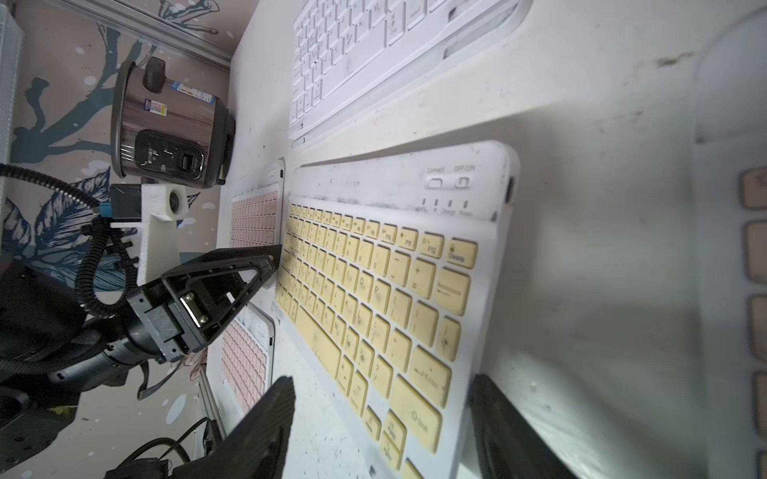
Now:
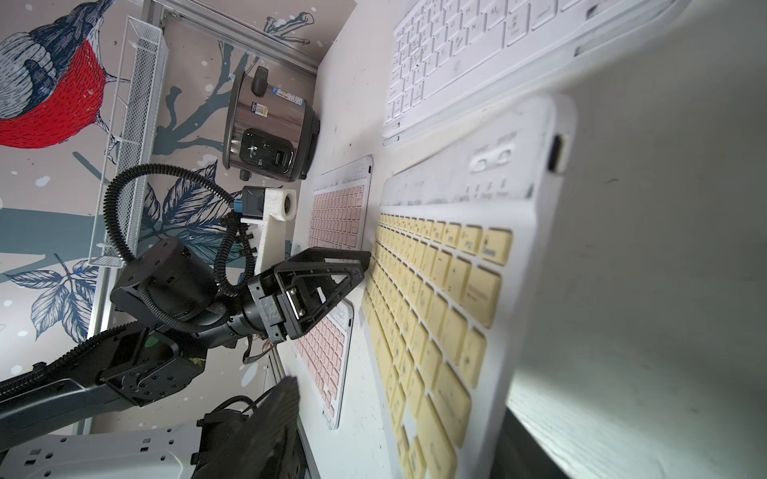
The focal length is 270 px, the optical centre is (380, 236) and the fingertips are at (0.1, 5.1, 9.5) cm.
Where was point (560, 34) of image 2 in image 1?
[430, 35]
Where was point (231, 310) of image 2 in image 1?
[108, 336]
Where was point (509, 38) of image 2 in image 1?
[389, 37]
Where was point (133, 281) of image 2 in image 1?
out of view
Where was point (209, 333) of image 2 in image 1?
[79, 371]
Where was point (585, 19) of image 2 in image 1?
[448, 21]
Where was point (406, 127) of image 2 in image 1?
[309, 129]
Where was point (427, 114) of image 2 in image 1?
[326, 115]
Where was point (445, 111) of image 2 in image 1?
[342, 112]
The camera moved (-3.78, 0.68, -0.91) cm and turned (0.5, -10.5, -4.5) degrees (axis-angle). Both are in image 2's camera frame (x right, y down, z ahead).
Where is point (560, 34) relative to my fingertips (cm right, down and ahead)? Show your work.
In image 1: (430, 35)
Lens distortion: small
With the camera's turn undone = (430, 35) rotated by (-0.5, 10.5, 4.5) degrees = (500, 34)
Disparity in x = 500 − 560 = -60 px
Pixels from centre = 500 − 380 = 120 px
Depth = (focal length × move right − pixels from centre × move ahead) / disparity = (270 × (-3.78) − 120 × (-0.91)) / (-60) = (-1020.6 − (-109.2)) / (-60) = -911.4 / (-60) = 15.2 cm
Right of the camera ≈ 10.1 cm
Down from the camera ≈ -10.6 cm
From the fingertips = (right, down, depth) − fingertips = (10.1, -10.6, 15.2) − (0.1, 5.1, 9.5) = (10.0, -15.7, 5.7) cm
Would the fingertips close on that exact spot? no
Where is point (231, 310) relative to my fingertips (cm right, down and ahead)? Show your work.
In image 1: (108, 336)
Lens distortion: small
With the camera's turn undone = (108, 336) rotated by (-0.5, 10.5, 4.5) degrees = (187, 307)
Disparity in x = 187 − 231 = -44 px
Pixels from centre = 187 − 380 = -193 px
Depth = (focal length × move right − pixels from centre × move ahead) / disparity = (270 × (-3.78) − (-193) × (-0.91)) / (-44) = (-1020.6 − 175.63) / (-44) = -1196.23 / (-44) = 27.2 cm
Right of the camera ≈ -15.1 cm
Down from the camera ≈ 7.0 cm
From the fingertips = (right, down, depth) − fingertips = (-15.1, 7.0, 27.2) − (0.1, 5.1, 9.5) = (-15.2, 1.9, 17.7) cm
Would the fingertips close on that exact spot? no
